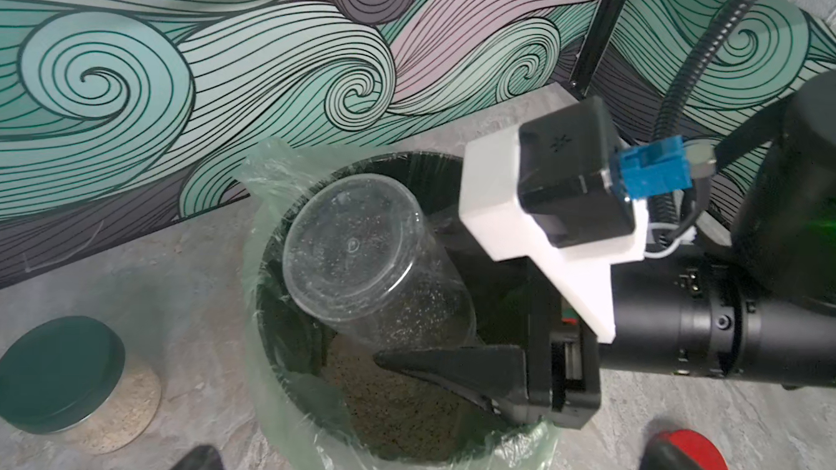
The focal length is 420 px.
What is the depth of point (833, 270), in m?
0.14
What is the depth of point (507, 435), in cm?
19.8
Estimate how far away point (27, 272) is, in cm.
50.7
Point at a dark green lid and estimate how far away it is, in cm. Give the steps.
Pixel: (58, 372)
Endpoints: (21, 337), (93, 410)
Size in the image = √((93 − 21)² + (410 − 337)²) = 103 px
Real size ≈ 8.5 cm
Distance = focal length × real size ÷ size in the image = 420 × 8.5 ÷ 103 = 34.7 cm
